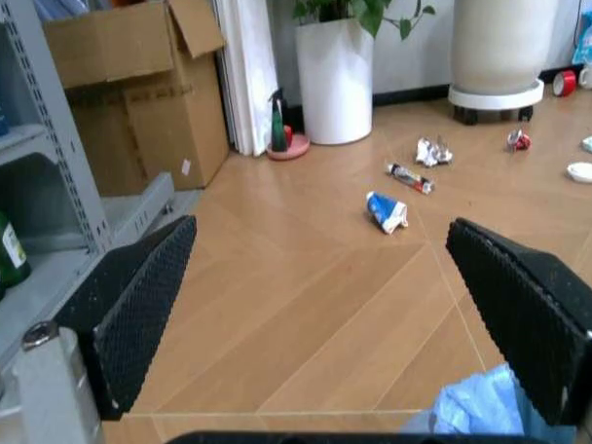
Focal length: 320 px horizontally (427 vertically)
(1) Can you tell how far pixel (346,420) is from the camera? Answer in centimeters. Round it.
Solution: Around 52 cm
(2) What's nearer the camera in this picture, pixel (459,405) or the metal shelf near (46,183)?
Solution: Pixel (459,405)
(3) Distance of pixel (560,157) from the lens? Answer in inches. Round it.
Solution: Around 43 in
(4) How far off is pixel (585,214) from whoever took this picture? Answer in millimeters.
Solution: Around 842 mm
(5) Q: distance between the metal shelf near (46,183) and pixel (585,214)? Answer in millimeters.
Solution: Around 1435 mm
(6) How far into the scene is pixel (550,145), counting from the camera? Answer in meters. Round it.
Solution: Around 1.18 m
